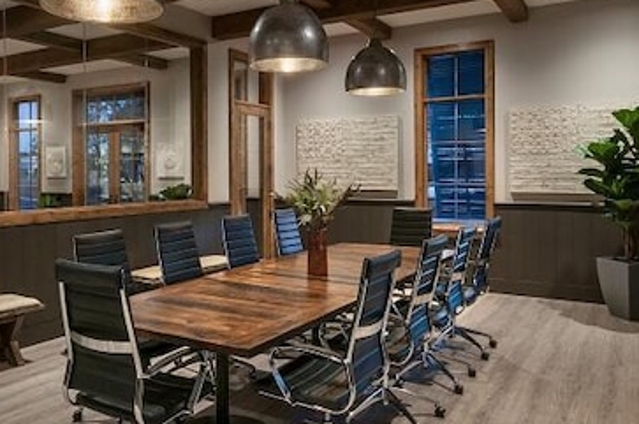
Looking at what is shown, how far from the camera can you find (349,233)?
799 cm

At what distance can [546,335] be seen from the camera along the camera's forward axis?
552 cm

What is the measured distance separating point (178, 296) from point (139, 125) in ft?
11.5

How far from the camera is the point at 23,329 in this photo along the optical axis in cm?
464

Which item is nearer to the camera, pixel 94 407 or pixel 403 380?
pixel 94 407

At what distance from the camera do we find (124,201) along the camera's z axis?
5.95 metres

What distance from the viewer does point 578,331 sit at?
18.5ft

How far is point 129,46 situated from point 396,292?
11.6 feet

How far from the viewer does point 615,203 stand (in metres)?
5.88

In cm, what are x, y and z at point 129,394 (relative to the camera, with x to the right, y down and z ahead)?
(-72, 69, 230)

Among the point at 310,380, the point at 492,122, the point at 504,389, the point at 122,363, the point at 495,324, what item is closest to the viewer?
the point at 122,363

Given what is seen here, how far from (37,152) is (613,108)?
563 cm

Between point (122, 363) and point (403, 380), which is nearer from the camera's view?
point (122, 363)

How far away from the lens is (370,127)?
775 centimetres

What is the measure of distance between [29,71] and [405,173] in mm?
4521

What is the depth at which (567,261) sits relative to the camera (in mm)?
6906

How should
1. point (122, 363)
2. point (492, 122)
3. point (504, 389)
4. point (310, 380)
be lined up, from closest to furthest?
point (122, 363), point (310, 380), point (504, 389), point (492, 122)

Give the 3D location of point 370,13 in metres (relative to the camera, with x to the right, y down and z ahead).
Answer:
(0.49, -1.97, 6.08)

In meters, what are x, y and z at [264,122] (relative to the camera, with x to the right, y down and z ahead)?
(-0.72, -1.18, 7.96)

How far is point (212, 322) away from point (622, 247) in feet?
17.3

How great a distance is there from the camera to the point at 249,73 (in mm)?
7663

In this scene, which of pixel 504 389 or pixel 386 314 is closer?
pixel 386 314

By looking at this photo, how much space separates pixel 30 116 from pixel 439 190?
187 inches
